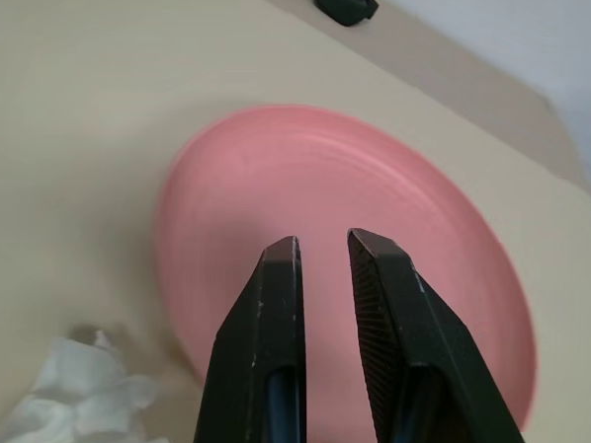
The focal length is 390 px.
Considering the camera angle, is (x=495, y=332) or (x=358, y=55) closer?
(x=495, y=332)

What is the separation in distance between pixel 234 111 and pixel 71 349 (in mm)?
177

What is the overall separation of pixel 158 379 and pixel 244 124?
14.5 centimetres

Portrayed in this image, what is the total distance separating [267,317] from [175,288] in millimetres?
107

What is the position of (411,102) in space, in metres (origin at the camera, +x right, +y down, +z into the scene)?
(0.111, -0.115, 0.378)

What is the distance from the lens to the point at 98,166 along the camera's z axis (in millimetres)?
186

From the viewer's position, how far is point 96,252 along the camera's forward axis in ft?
0.526

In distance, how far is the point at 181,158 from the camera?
7.93 inches

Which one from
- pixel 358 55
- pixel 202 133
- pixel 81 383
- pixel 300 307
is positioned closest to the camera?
pixel 300 307

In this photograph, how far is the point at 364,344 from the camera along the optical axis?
0.078m

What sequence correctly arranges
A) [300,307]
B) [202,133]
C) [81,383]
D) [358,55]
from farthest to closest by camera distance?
1. [358,55]
2. [202,133]
3. [81,383]
4. [300,307]

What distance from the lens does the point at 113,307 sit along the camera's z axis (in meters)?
0.151

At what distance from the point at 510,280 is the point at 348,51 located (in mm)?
264

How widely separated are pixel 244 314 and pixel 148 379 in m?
0.090

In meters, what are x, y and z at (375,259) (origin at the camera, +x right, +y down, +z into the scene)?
(0.015, 0.008, 0.077)

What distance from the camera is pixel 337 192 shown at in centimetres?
24.3

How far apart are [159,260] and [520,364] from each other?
18.3 cm

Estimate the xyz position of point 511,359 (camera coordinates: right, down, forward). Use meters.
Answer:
(0.109, 0.070, 0.197)

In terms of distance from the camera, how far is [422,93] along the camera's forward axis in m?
0.400

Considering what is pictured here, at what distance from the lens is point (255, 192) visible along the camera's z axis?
21.2cm

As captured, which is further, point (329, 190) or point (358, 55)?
point (358, 55)

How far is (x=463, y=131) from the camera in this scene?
0.389 metres

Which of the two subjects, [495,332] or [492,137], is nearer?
[495,332]
